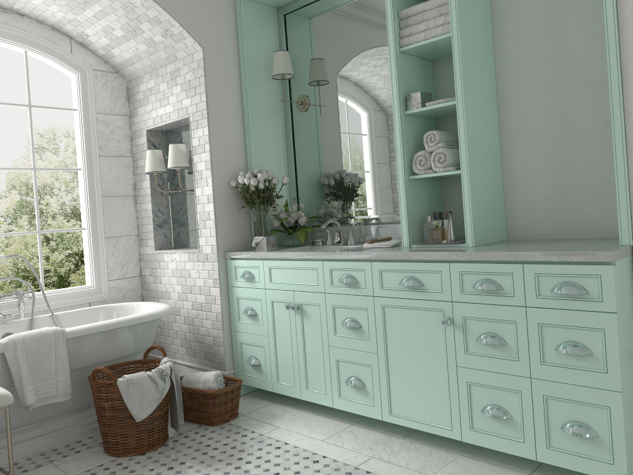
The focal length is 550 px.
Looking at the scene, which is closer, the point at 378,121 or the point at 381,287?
the point at 381,287

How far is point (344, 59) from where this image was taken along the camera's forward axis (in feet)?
14.2

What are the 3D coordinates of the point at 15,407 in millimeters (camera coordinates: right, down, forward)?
(-1888, 1207, 3431)

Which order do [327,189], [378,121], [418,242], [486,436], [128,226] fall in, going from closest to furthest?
[486,436] < [418,242] < [378,121] < [327,189] < [128,226]

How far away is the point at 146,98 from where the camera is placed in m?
4.90

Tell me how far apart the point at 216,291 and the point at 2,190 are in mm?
6411

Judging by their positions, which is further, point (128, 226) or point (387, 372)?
point (128, 226)

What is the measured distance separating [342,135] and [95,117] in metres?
2.23

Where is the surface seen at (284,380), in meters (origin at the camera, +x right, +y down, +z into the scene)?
(-0.23, 1.19, 3.95)

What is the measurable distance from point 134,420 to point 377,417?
4.86 ft

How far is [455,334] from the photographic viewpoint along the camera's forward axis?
117 inches

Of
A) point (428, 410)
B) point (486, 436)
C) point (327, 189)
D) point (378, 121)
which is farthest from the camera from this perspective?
point (327, 189)

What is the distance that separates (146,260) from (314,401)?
220 cm

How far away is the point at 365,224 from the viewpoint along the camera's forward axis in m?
4.26

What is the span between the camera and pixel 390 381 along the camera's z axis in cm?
329

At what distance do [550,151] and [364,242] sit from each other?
1.54m

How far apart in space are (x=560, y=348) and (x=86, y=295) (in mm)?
3813

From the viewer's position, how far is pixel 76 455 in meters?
3.41

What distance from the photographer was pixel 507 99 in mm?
3442

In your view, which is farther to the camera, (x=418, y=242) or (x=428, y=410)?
(x=418, y=242)

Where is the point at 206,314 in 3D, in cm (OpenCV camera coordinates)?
(-89, 81, 443)

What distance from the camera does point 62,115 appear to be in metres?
9.70

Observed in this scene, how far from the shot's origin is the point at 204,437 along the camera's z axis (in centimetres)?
355
